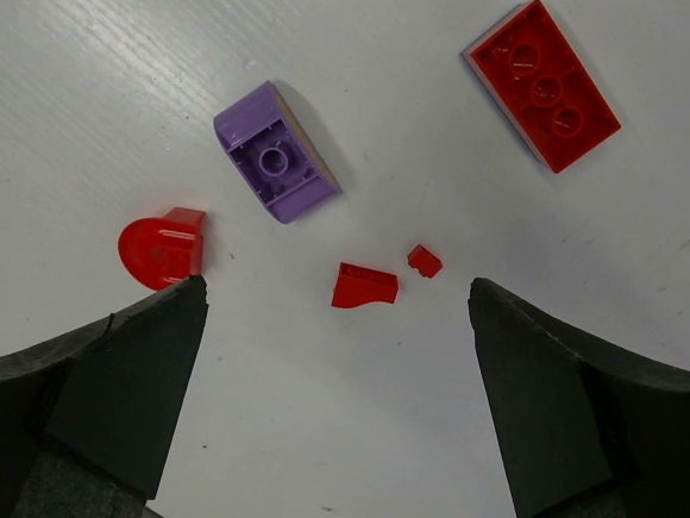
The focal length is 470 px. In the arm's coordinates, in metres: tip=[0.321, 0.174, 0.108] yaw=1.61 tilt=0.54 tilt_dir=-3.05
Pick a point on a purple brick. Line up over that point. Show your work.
Purple brick: pixel (277, 166)
Where the gripper would land: (350, 202)
Gap right in the image: about -0.032 m
Gap up in the image: about 0.022 m
Image right, in the arm's axes = (cos(yaw), sin(yaw)) = (cos(1.61), sin(1.61)) = (-0.039, 0.999)
Image up, in the arm's axes = (-sin(yaw), cos(yaw)) = (-0.999, -0.039)
Move = gap right * image right + gap up * image up = -0.032 * (-0.039, 0.999) + 0.022 * (-0.999, -0.039) = (-0.021, -0.033) m
Goal = tip + move = (0.321, 0.174) + (-0.021, -0.033) = (0.300, 0.141) m
Distance to move = sqrt((-0.021)^2 + (-0.033)^2) = 0.039 m
Already lined up (within 0.02 m)? 0.039 >= 0.02, so no
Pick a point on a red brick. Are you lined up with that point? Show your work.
Red brick: pixel (544, 86)
Where the gripper would land: (350, 202)
Gap right in the image: about 0.081 m
Gap up in the image: about 0.058 m
Image right, in the arm's axes = (cos(yaw), sin(yaw)) = (cos(1.61), sin(1.61)) = (-0.039, 0.999)
Image up, in the arm's axes = (-sin(yaw), cos(yaw)) = (-0.999, -0.039)
Move = gap right * image right + gap up * image up = 0.081 * (-0.039, 0.999) + 0.058 * (-0.999, -0.039) = (-0.061, 0.079) m
Goal = tip + move = (0.321, 0.174) + (-0.061, 0.079) = (0.260, 0.253) m
Distance to move = sqrt((-0.061)^2 + 0.079^2) = 0.100 m
Lined up (within 0.02 m)? 0.100 >= 0.02, so no
